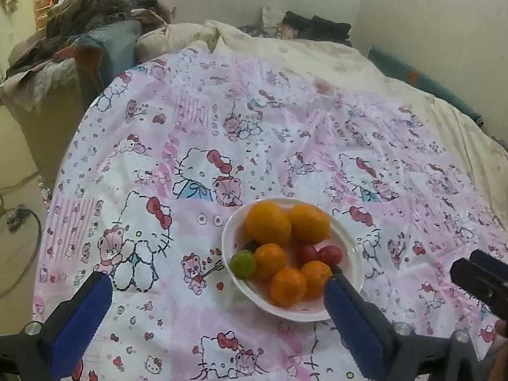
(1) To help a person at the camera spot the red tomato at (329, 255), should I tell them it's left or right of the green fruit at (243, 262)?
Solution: right
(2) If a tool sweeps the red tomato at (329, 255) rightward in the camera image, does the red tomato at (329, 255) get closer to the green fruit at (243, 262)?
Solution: no
